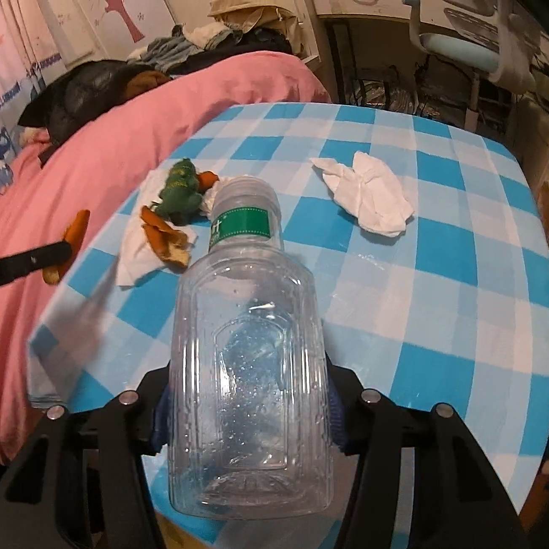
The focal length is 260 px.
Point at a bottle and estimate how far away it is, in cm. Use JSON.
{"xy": [250, 447], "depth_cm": 7.0}
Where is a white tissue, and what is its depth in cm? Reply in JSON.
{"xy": [368, 191], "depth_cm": 20.1}
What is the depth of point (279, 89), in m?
0.47
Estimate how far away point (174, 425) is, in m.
0.08
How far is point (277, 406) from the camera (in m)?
0.08
